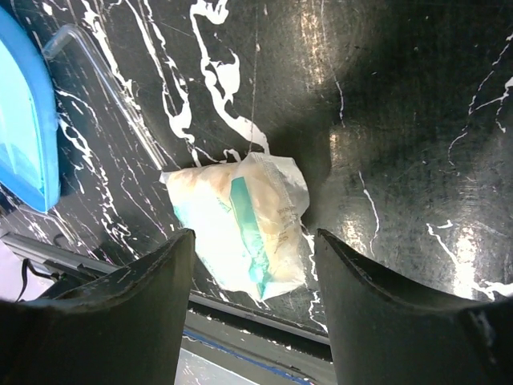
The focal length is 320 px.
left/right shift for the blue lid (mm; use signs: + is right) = -232
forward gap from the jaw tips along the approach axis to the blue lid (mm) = 147
